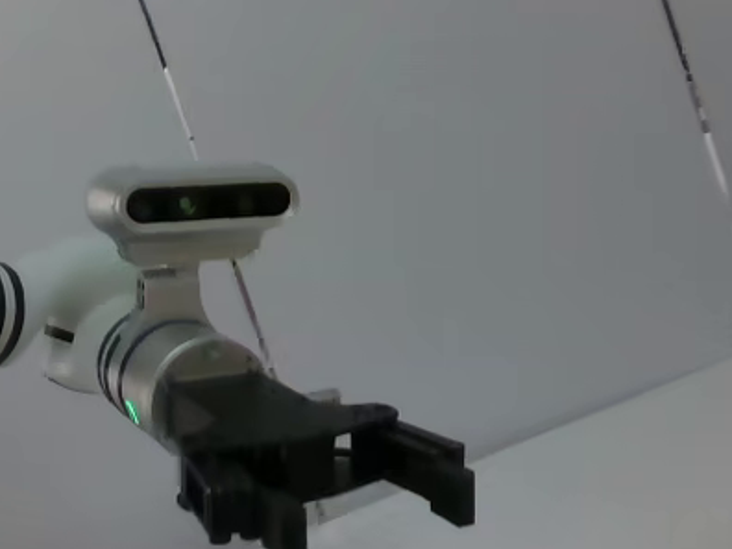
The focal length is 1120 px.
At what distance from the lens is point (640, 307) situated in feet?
3.10

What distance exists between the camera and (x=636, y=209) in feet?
3.06

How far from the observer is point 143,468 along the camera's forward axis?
87.7 cm

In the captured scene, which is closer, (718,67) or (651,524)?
(651,524)

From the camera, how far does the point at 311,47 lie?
2.861 feet

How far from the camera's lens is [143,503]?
878 millimetres

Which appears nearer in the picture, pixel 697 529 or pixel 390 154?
pixel 697 529

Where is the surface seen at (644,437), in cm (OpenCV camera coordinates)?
(20.3, 11.9, 84.6)

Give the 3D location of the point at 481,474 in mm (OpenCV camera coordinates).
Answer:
(89, 154, 883)

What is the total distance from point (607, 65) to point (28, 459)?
0.56 metres

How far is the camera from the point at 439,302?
911 mm

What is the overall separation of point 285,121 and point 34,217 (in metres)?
0.21

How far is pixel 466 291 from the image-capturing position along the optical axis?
915 mm

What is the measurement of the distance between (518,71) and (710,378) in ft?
0.96

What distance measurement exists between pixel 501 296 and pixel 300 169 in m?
0.20

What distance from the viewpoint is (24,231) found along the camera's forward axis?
2.759ft

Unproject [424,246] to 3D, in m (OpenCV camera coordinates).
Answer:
(0.047, -0.022, 0.904)

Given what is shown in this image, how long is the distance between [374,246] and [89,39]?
27.4 centimetres

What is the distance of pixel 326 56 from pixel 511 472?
35.1cm

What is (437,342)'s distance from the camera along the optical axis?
0.91 meters
